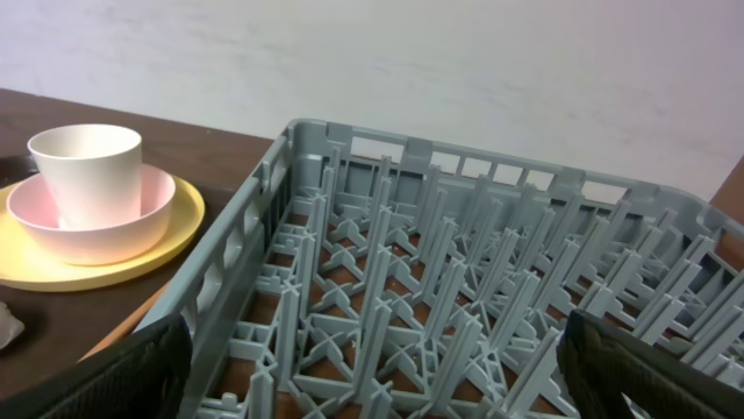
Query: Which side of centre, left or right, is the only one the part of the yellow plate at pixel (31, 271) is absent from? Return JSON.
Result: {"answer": "right"}
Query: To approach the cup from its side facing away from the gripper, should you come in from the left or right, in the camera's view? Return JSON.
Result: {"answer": "left"}
